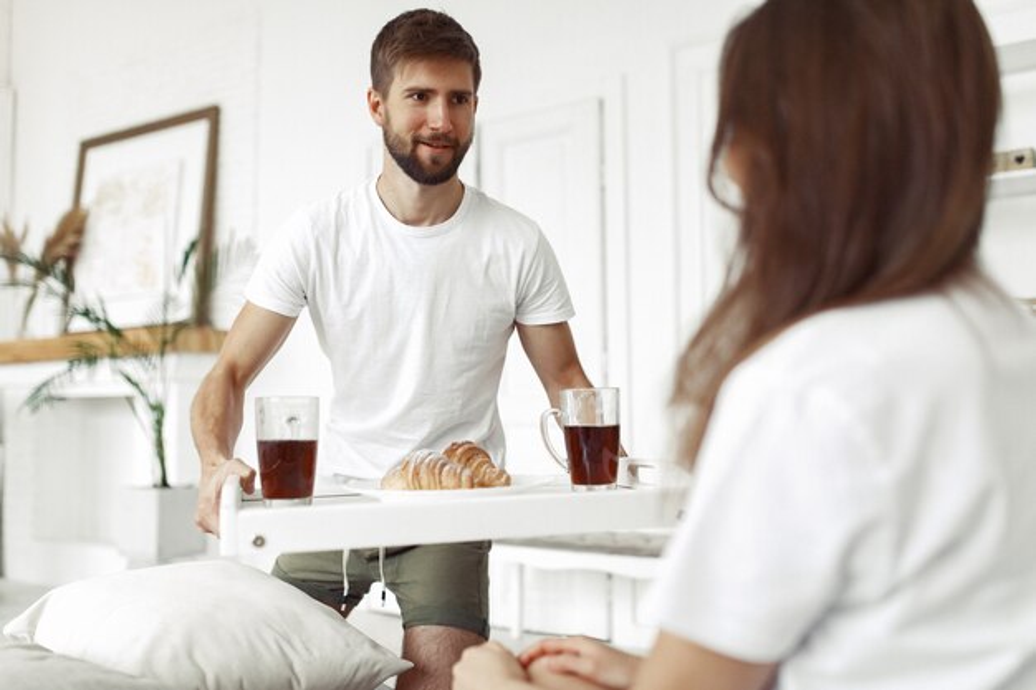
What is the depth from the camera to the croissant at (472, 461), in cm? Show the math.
Edge pixels: (454, 442), (503, 486)
Real span across the view ≈ 8.5 cm
Span in pixels = sqrt((503 - 454)^2 + (486 - 442)^2) = 66 px
Focal length ≈ 1210 px
Depth = focal length * real span / span in pixels = 1210 * 8.5 / 66 = 155.8 cm
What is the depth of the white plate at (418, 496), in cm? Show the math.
Edge pixels: (351, 492), (567, 484)
Real span across the view ≈ 25.0 cm
Span in pixels = sqrt((567 - 351)^2 + (492 - 484)^2) = 216 px
Depth = focal length * real span / span in pixels = 1210 * 25.0 / 216 = 140.0 cm
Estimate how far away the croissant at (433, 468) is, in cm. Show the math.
Edge pixels: (381, 482), (474, 482)
Real span across the view ≈ 11.5 cm
Span in pixels = 474 - 381 = 93 px
Depth = focal length * real span / span in pixels = 1210 * 11.5 / 93 = 149.6 cm
